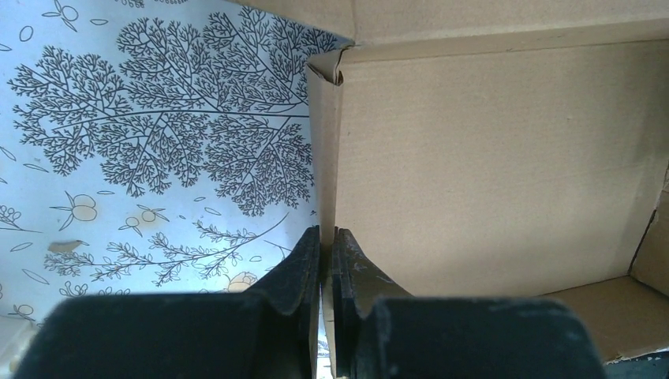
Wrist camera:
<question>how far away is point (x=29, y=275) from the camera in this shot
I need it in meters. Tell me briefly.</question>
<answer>From the lens, point (x=29, y=275) is about 0.179 m away.</answer>
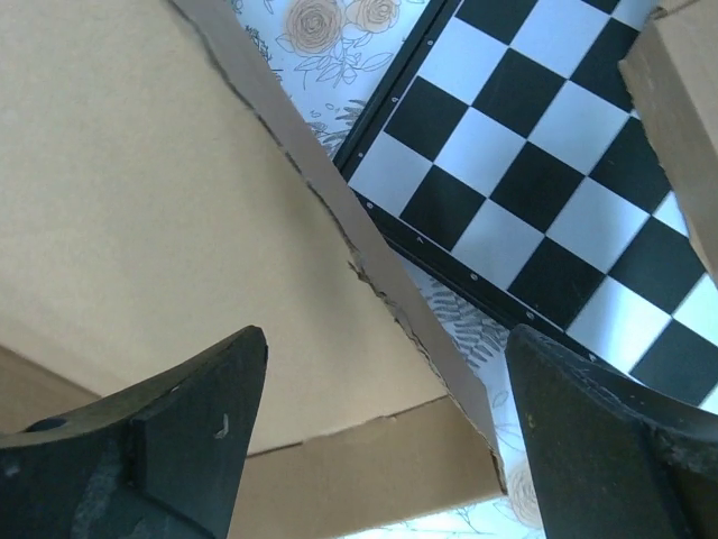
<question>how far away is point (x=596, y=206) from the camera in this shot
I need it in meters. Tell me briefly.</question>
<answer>From the lens, point (x=596, y=206) is about 0.237 m away.</answer>
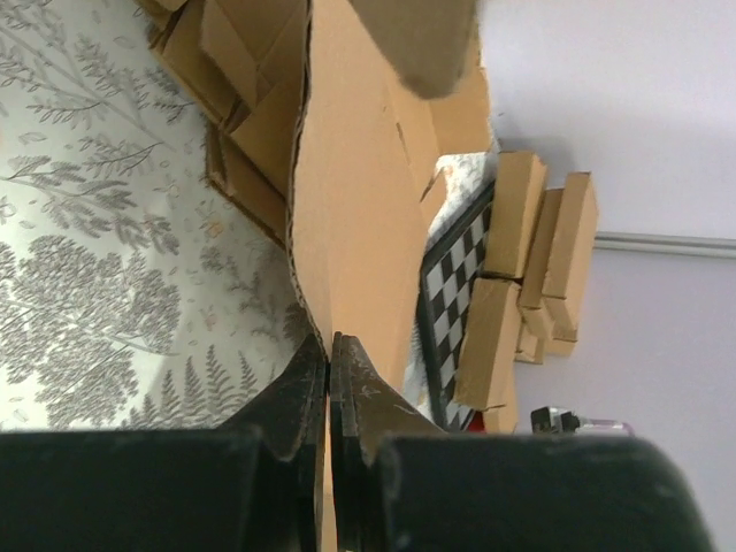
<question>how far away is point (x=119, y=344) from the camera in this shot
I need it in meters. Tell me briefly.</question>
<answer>From the lens, point (x=119, y=344) is about 0.289 m away.</answer>
